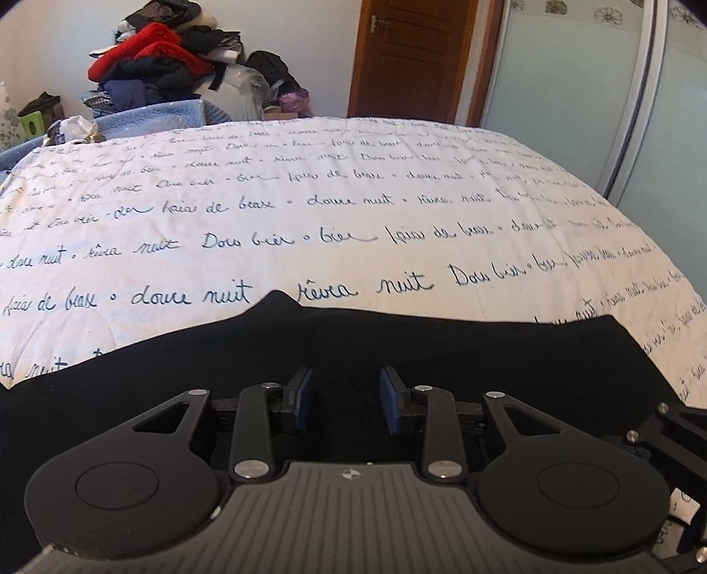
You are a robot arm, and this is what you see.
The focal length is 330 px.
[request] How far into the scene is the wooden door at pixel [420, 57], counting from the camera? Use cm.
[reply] The camera is 194.7 cm from the wooden door at pixel [420, 57].
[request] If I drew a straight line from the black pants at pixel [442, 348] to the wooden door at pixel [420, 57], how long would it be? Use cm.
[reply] approx 259.0 cm
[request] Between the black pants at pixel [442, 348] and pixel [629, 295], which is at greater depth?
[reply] Pixel [629, 295] is deeper.
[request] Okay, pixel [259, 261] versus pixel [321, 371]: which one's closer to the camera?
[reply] I'd say pixel [321, 371].
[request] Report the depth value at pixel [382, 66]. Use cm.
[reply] 195.4 cm from the camera.
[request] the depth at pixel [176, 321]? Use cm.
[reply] I'd estimate 20.0 cm.
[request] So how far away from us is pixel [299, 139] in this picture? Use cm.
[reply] Depth: 48.9 cm.
